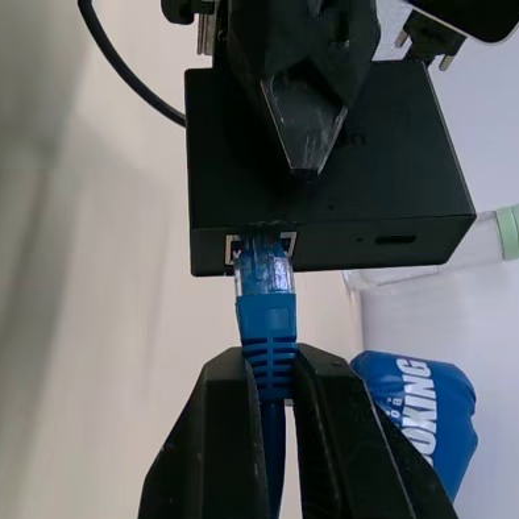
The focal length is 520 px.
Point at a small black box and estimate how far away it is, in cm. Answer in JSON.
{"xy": [387, 204], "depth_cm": 10.1}
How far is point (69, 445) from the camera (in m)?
0.18
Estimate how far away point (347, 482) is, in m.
0.06
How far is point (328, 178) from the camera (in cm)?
10.3
